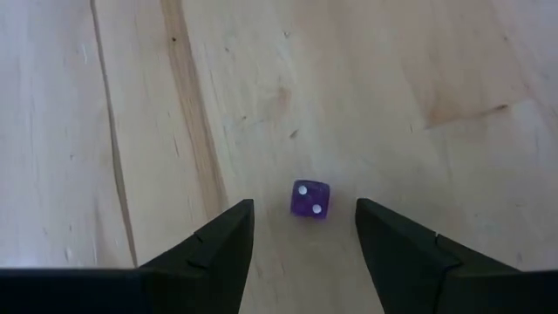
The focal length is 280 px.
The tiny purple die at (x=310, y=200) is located 9 millimetres from the end effector's fingertips.
